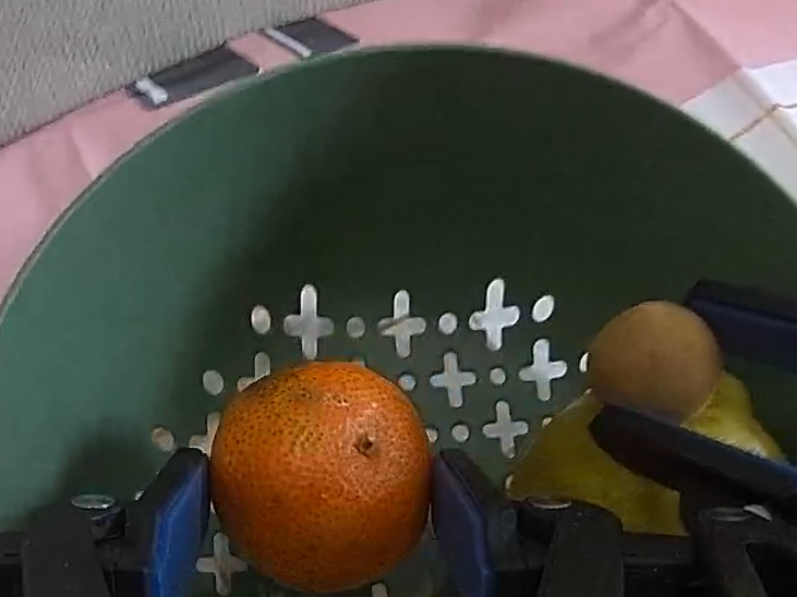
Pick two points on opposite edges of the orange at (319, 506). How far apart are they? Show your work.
Actual size ≈ 4.5 cm
Edges: (319, 363), (319, 592)
Size in pixels = 592 - 363 = 229 px
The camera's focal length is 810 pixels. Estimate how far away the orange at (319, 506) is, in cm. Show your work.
Depth = focal length * actual size / size in pixels = 810 * 4.5 / 229 = 15.9 cm
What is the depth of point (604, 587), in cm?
8.2
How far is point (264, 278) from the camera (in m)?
0.21
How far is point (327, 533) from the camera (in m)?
0.14
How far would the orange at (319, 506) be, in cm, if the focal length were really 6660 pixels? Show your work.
Depth = focal length * actual size / size in pixels = 6660 * 4.5 / 229 = 130.9 cm
